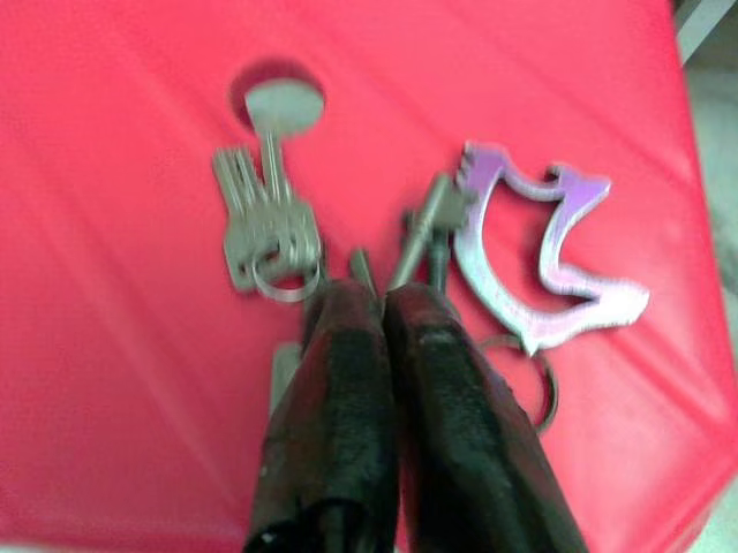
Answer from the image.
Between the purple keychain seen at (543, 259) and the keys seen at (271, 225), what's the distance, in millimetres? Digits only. 71
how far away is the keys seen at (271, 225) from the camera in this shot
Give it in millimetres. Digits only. 122
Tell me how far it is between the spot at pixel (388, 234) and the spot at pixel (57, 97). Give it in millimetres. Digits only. 116
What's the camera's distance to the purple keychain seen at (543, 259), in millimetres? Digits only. 119
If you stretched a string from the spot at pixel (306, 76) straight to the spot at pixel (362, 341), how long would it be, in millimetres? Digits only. 112
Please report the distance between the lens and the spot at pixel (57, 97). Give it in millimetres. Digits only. 147
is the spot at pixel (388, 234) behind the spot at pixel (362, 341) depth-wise Yep.
